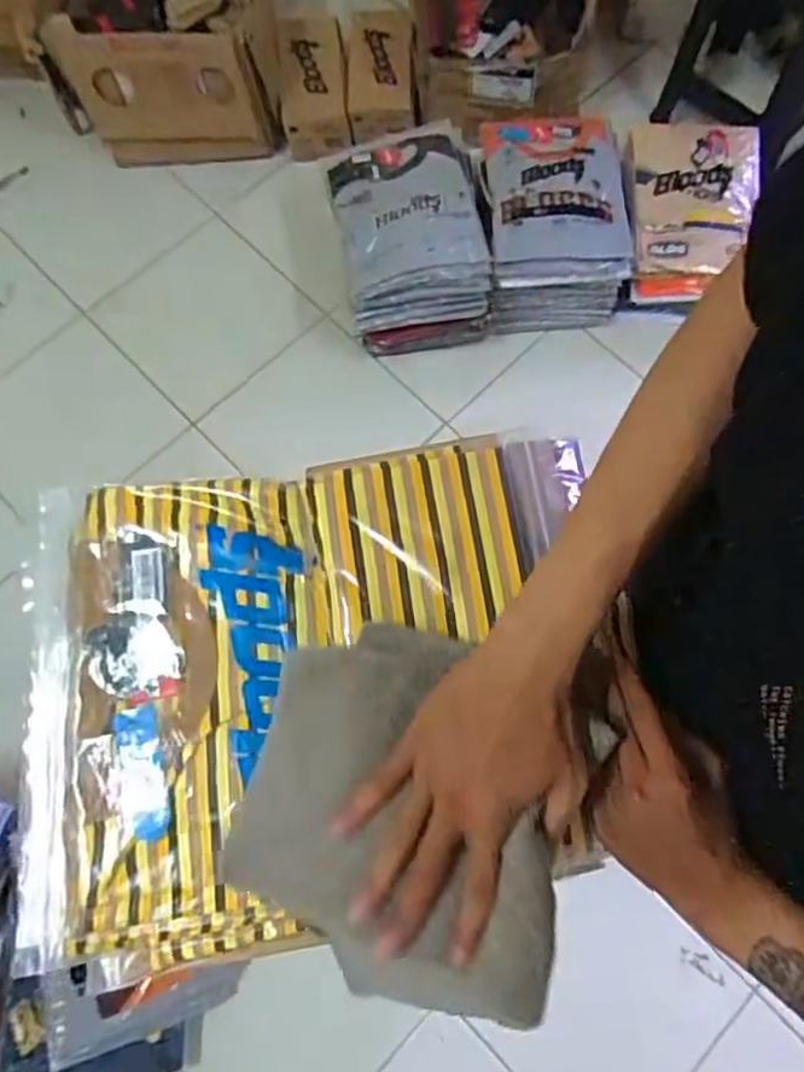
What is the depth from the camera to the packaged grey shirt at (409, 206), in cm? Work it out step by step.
Opposite edges: (421, 133), (453, 279)
Physical size parallel to the image plane: about 30.1 cm
Apparent size = sqrt((453 - 421)^2 + (279 - 133)^2) = 149 px
Focal length: about 710 px
Depth = focal length * physical size / apparent size = 710 * 30.1 / 149 = 143.4 cm
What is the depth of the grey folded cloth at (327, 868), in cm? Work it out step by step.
Opposite edges: (394, 623), (396, 1002)
Physical size parallel to the image plane: about 22.7 cm
Apparent size = sqrt((396 - 394)^2 + (1002 - 623)^2) = 379 px
Depth = focal length * physical size / apparent size = 710 * 22.7 / 379 = 42.5 cm
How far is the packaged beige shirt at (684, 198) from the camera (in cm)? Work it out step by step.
Opposite edges: (692, 122), (693, 275)
Physical size parallel to the image plane: about 32.1 cm
Apparent size = sqrt((693 - 692)^2 + (275 - 122)^2) = 153 px
Depth = focal length * physical size / apparent size = 710 * 32.1 / 153 = 149.0 cm
